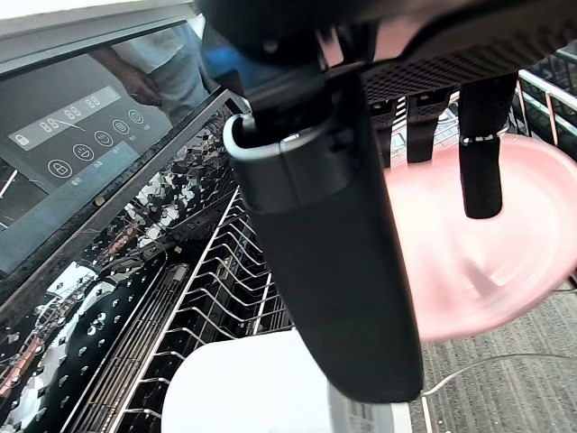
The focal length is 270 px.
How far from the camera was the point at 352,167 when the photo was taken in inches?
1.97

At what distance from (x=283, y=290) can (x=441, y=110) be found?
3.98 inches

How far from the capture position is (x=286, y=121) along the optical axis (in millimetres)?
50

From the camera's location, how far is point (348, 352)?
0.217 ft

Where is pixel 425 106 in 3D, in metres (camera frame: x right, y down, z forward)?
(0.052, -0.045, 0.108)

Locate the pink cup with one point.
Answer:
[513, 261]

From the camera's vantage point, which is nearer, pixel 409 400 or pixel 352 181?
pixel 352 181

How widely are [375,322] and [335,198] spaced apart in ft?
0.102

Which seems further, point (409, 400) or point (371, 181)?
point (409, 400)

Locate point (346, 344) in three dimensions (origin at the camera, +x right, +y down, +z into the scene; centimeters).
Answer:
(1.3, 3.0, 6.5)

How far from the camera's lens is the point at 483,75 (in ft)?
0.212

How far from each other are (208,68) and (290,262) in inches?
1.59

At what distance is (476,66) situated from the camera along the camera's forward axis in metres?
0.060

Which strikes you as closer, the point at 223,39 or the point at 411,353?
the point at 223,39

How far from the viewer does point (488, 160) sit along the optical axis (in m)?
0.113

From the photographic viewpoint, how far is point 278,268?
0.193 ft

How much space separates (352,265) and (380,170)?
20 millimetres

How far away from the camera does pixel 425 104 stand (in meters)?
0.107
